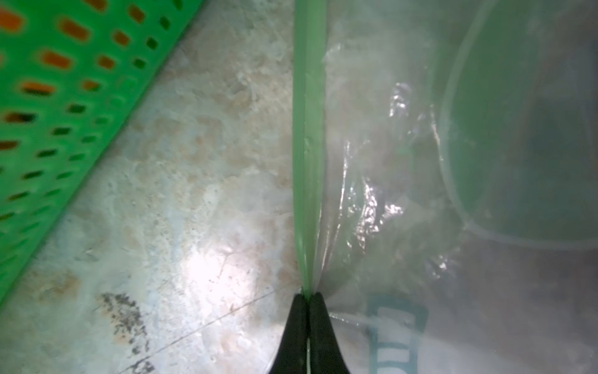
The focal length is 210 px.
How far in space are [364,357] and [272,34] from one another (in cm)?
14.6

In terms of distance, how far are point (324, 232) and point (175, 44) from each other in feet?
0.329

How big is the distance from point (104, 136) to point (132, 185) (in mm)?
21

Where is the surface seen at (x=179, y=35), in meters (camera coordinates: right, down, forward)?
(-0.052, -0.058, 0.087)

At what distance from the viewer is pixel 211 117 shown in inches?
3.58

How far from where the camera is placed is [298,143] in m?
0.094

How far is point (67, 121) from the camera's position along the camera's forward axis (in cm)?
7.0

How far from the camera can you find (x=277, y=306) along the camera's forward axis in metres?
0.099

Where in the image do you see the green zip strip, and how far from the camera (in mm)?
(307, 162), 95 mm

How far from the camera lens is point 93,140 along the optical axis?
84 mm

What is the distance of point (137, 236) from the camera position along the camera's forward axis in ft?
0.318

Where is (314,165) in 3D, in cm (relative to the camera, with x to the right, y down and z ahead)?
(0.5, -0.9, 9.6)

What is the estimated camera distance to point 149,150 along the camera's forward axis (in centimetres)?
9.2

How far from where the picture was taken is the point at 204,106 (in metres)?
0.090

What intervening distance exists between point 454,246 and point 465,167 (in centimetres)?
3.4
